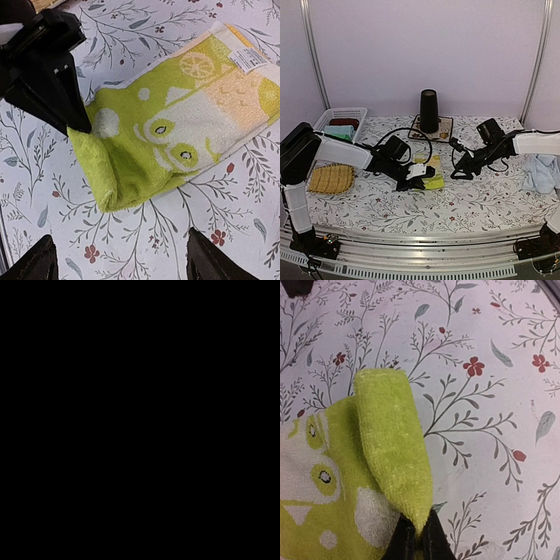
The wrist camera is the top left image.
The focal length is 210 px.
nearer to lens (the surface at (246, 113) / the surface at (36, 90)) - the surface at (36, 90)
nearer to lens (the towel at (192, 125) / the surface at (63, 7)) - the towel at (192, 125)
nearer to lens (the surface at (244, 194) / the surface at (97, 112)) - the surface at (244, 194)
